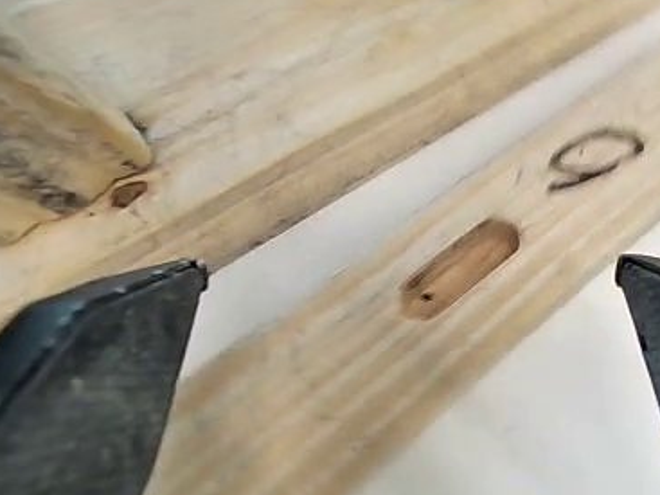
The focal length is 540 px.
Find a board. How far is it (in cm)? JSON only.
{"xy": [297, 411], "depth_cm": 11.7}
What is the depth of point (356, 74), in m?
0.15
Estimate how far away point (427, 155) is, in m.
0.16
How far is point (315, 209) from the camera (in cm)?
15.3
